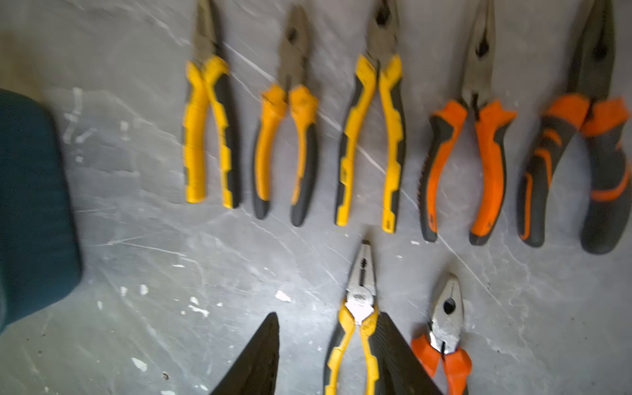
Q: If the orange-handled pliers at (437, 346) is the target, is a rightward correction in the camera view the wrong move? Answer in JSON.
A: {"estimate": "no"}
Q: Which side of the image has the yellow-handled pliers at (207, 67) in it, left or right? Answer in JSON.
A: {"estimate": "left"}
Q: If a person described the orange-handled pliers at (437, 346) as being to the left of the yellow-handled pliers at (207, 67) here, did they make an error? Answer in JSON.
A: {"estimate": "yes"}
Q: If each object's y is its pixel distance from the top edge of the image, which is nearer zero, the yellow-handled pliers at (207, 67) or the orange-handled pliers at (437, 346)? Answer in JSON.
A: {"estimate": "the yellow-handled pliers"}
